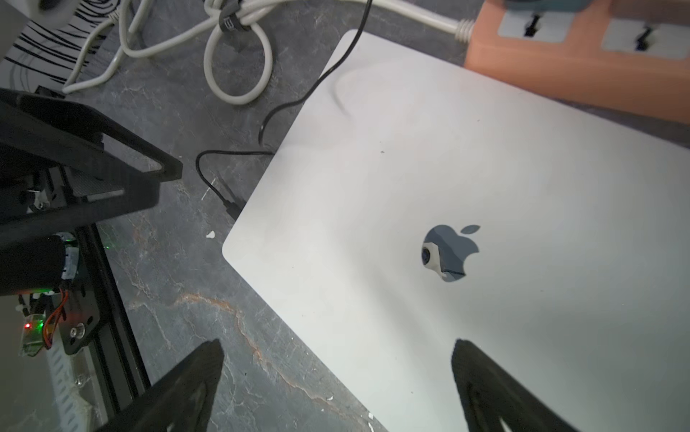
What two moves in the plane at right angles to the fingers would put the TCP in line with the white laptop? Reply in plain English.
Needs 5.0 centimetres right and 5.0 centimetres up to point at the white laptop.
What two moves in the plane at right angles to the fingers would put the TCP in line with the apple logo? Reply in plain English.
Needs 7.0 centimetres right and 0.2 centimetres up to point at the apple logo.
